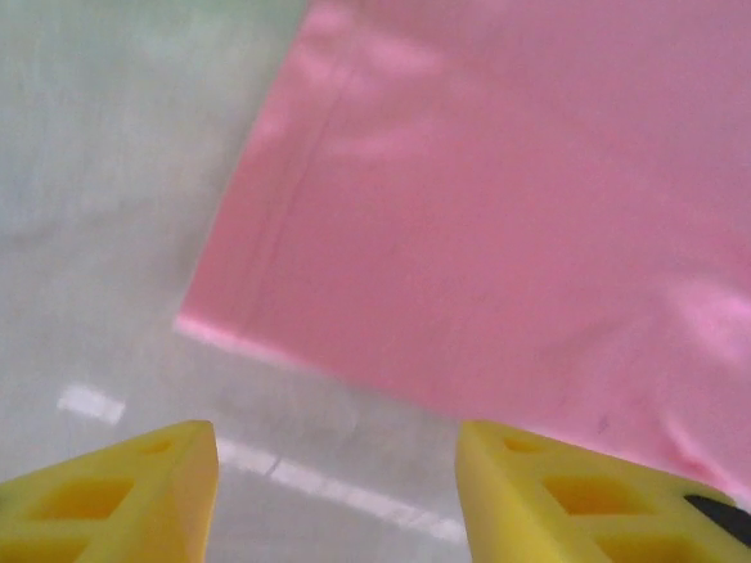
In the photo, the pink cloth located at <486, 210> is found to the right of the gripper.
